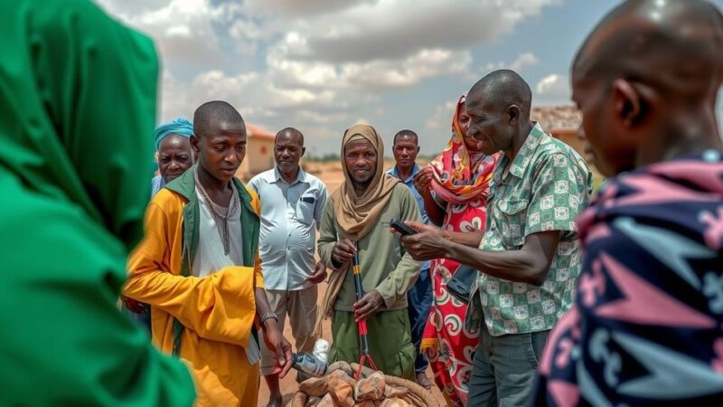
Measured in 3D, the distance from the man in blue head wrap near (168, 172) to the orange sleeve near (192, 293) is 1.2 metres.
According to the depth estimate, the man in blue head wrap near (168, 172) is 3.1 metres from the camera.
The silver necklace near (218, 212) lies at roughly 2.2 metres from the camera.
